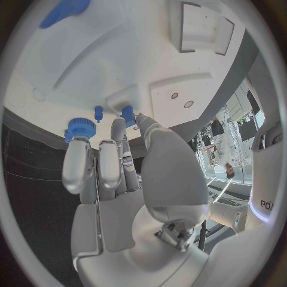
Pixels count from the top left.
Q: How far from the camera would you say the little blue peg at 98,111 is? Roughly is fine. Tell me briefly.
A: Somewhere near 12 centimetres.
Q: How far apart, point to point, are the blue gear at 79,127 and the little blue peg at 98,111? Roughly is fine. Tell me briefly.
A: Roughly 5 centimetres.
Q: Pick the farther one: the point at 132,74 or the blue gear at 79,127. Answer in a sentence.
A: The blue gear at 79,127 is farther.
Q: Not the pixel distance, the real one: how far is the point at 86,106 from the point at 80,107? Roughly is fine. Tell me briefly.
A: Close to 1 centimetre.
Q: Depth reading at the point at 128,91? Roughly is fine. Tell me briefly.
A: Close to 10 centimetres.
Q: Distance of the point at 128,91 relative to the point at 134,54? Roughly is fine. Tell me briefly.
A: roughly 4 centimetres
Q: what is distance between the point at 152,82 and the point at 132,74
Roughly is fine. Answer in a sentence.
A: It's about 3 centimetres.
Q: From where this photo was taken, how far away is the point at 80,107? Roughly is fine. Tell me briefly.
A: Somewhere near 11 centimetres.
